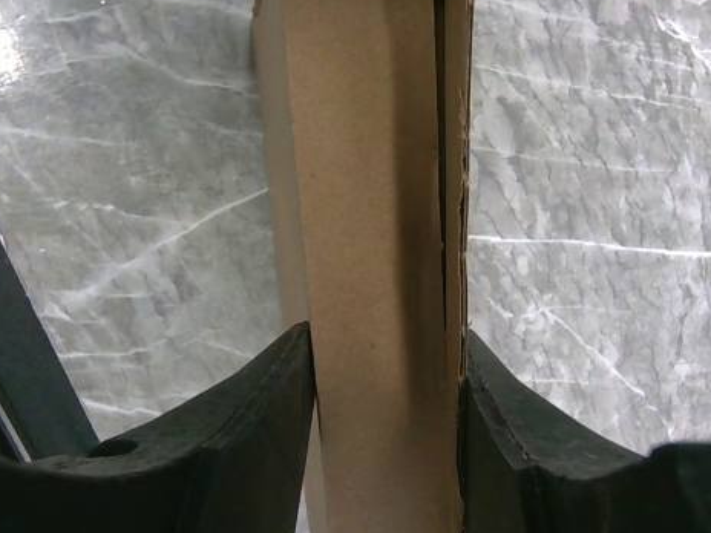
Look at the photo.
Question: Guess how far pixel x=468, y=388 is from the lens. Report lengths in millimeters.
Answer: 103

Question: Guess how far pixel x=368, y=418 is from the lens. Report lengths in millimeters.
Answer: 138

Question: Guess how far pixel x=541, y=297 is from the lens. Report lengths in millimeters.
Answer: 298

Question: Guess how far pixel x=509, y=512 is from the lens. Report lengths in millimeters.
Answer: 62

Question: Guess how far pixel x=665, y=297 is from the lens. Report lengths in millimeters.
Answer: 319

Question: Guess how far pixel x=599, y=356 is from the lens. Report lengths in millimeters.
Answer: 317

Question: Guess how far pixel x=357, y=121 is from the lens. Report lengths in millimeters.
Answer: 121

